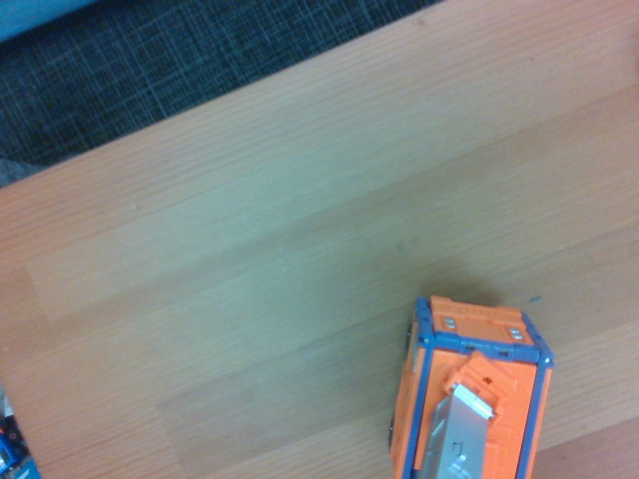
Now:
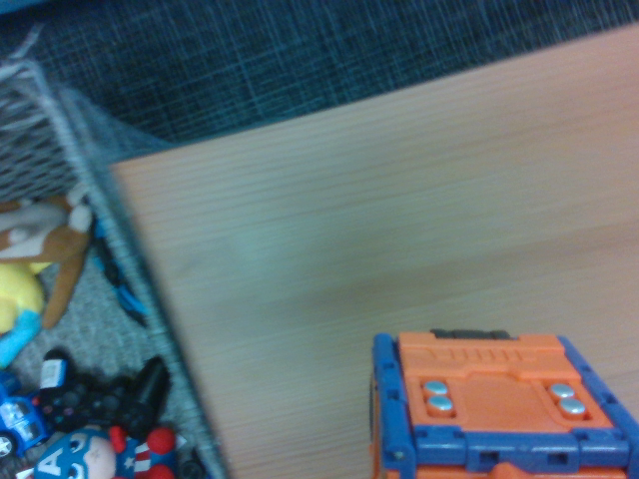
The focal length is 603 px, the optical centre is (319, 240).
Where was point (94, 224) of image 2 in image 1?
hidden
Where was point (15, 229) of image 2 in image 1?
out of view
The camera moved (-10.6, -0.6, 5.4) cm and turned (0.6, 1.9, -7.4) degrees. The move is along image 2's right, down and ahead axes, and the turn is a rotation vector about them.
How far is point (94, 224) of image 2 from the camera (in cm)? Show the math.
Match in image 1: hidden, so can't triangulate
Estimated depth ≈ 48.4 cm
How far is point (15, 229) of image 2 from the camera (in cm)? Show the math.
Match in image 1: out of view, so can't triangulate
Estimated depth ≈ 45.1 cm
